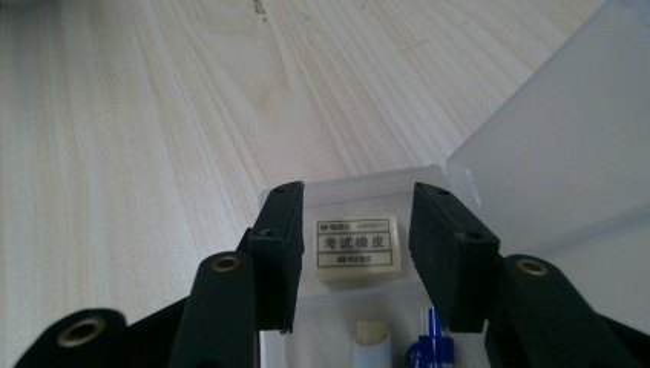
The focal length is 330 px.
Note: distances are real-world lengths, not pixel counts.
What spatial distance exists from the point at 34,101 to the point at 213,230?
0.142m

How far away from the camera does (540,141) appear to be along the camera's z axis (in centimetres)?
11.2

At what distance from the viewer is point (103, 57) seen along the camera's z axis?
0.657ft

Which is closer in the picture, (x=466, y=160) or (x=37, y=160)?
(x=466, y=160)

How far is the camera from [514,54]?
0.564 feet

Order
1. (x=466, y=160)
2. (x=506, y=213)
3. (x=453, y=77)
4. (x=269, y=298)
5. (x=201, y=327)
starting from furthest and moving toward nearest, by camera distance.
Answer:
(x=453, y=77) > (x=466, y=160) > (x=506, y=213) > (x=269, y=298) > (x=201, y=327)

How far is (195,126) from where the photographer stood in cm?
17.1

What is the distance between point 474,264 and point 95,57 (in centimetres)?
23.5

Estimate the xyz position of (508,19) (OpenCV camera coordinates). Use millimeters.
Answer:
(102, -91, 183)

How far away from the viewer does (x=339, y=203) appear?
146 millimetres

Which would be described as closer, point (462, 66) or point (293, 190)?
point (293, 190)

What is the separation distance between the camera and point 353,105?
16.8 cm

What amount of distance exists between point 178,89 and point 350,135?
0.100 m

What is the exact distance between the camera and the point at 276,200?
0.091 metres

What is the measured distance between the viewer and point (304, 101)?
0.563 ft

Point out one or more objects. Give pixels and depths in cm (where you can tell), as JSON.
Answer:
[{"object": "white tube", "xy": [373, 338], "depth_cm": 11.1}, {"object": "translucent plastic pencil case", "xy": [537, 190]}, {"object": "blue pen", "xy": [431, 345], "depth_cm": 10.9}, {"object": "printed label", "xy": [357, 246], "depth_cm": 12.3}]

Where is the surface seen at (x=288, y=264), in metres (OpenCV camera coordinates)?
(-0.008, 0.018, 0.076)

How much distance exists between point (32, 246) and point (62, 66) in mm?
113
